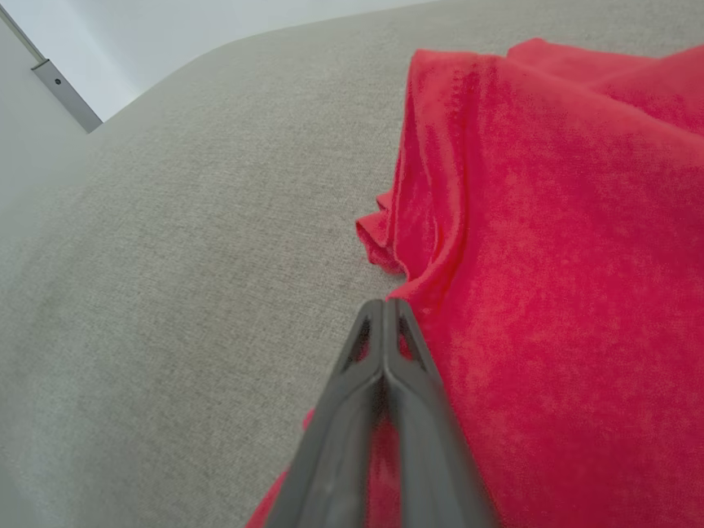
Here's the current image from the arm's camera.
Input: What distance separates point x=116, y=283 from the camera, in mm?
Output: The camera is 242 mm from point x=116, y=283.
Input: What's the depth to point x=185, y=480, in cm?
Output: The camera is 13.9 cm from point x=185, y=480.
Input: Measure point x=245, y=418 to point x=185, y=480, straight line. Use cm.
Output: 2.9 cm
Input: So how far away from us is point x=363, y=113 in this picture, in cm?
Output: Close to 23.4 cm.
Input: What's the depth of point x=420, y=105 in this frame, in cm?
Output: That's 13.6 cm.
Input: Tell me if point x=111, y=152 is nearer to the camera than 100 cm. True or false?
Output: true
